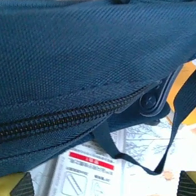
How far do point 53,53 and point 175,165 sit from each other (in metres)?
0.313

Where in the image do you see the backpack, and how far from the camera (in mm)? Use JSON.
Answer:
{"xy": [21, 66], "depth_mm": 63}

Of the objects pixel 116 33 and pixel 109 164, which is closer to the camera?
pixel 116 33

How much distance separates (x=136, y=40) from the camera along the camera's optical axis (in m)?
0.075

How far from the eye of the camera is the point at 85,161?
0.282 meters

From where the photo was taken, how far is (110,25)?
0.070 metres

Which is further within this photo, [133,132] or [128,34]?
[133,132]

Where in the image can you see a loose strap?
(183,116)

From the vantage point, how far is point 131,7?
0.237 feet

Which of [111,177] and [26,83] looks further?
[111,177]

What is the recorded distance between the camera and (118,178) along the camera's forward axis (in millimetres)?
288

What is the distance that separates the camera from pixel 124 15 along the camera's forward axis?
7.1 cm

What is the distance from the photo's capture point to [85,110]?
0.267 feet

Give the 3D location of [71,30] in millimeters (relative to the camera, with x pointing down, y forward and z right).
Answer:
(-18, 65, -7)

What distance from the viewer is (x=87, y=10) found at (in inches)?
2.61

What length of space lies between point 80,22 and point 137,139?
29.2 cm

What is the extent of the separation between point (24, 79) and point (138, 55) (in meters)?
0.036

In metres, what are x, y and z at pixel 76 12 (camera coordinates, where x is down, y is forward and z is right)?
(-0.022, 0.065, -0.006)
